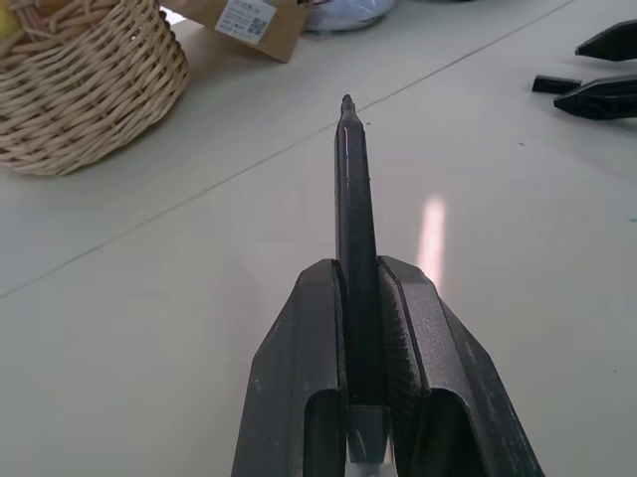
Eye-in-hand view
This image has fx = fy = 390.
Euclidean the spot at (524, 148)–the marker at (353, 230) = 0.213 meters.
camera distance the spot at (524, 148) minus the marker at (353, 230) = 0.161 meters.
depth at the spot at (145, 120) = 0.333 meters.
straight-line distance the spot at (61, 140) to the spot at (329, 305) = 0.319 meters.
the spot at (329, 305) distance from lens = 0.072 meters.
